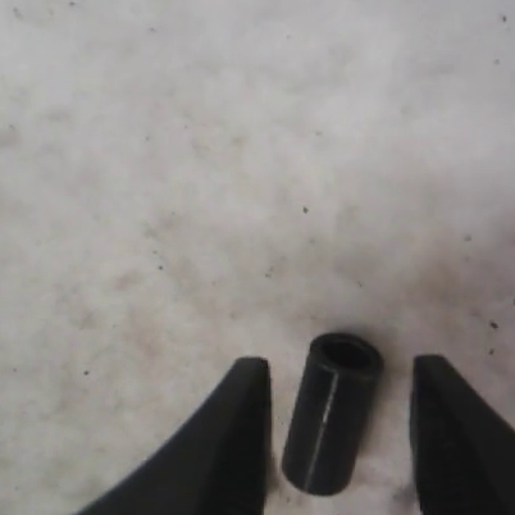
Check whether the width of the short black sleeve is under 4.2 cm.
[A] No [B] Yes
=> B
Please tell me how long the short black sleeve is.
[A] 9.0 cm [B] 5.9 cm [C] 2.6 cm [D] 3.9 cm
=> D
